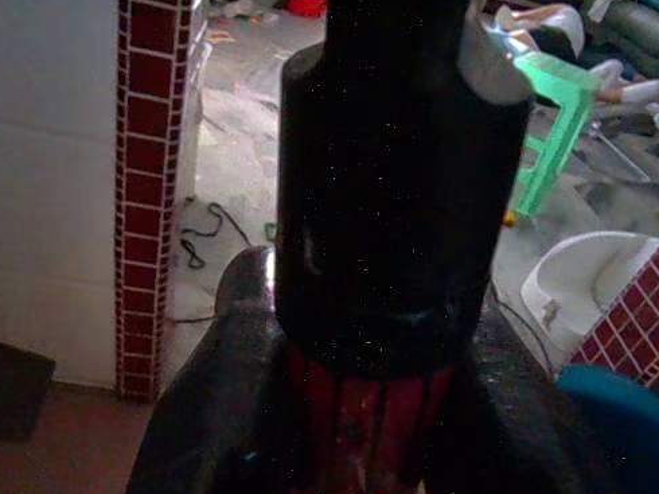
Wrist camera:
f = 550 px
### How much farther than the red handle near (358, 470) is the spot at (108, 404) from the camera? Roughly is fine. Answer in a sentence.
The depth of the spot at (108, 404) exceeds that of the red handle near (358, 470) by 838mm.

### Would you say the spot at (242, 212) lies more than 600mm from where the camera is? Write 1 for yes and 0 for no.
1

### How much distance separates the camera from the spot at (519, 361)? Roughly is fine. Answer in a sentence.
Measured from the camera, the spot at (519, 361) is 73mm away.

### What's the depth of the spot at (444, 392) in this frame? Roughly is fine. Answer in a sentence.
Along the camera's viewing axis, the spot at (444, 392) is 67mm out.

### Depth check: is the spot at (32, 213) in front of the spot at (620, 257) from the camera's point of view? Write 1 for yes and 0 for no.
1

### please estimate depth for the spot at (412, 486)
Roughly is fine. Answer in a sentence.
The estimated depth of the spot at (412, 486) from the camera is 77mm.

### If you measured straight from the spot at (519, 361) to the spot at (444, 392) with a ruler, what would you get? Roughly is fine. Answer in a sentence.
The distance from the spot at (519, 361) to the spot at (444, 392) is 13mm.

